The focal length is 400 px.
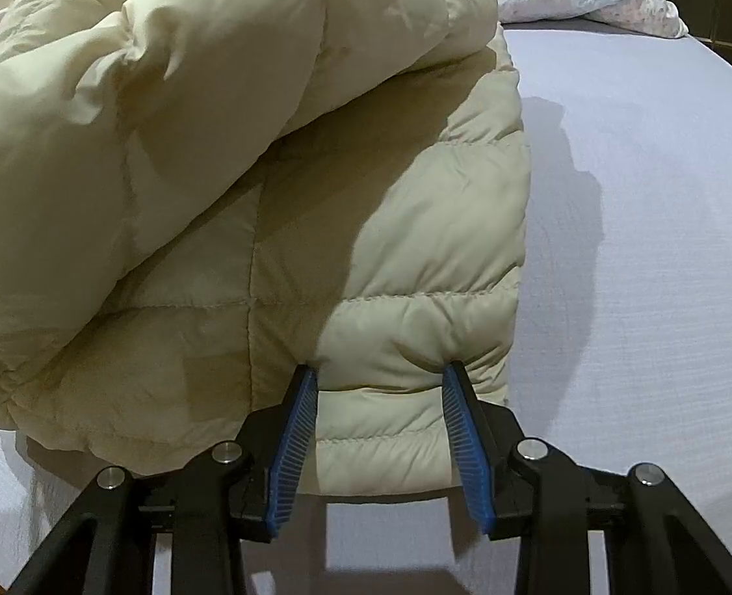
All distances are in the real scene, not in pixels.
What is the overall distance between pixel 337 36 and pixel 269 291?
0.073 m

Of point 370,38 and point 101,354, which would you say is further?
point 101,354

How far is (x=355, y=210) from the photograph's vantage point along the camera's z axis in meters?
0.115

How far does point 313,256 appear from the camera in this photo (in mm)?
114

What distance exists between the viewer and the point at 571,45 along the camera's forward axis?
0.927 feet

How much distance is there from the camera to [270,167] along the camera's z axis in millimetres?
121

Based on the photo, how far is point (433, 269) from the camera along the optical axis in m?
0.109

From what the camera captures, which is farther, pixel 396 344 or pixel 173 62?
pixel 396 344

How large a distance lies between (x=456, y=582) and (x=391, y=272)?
4.11 inches

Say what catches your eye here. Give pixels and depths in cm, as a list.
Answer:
- bed (675, 241): 15.4 cm
- puffer jacket (186, 177): 8.8 cm

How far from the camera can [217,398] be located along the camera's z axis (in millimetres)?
115

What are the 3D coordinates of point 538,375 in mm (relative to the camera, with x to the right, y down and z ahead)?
(64, 30, 138)

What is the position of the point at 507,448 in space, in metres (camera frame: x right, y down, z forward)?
(0.030, 0.033, 0.079)

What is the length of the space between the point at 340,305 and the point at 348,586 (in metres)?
0.097

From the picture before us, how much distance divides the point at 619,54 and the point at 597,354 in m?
0.311

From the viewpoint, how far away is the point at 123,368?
0.110 m

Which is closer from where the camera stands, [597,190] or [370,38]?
[370,38]

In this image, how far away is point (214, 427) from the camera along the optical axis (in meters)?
0.116
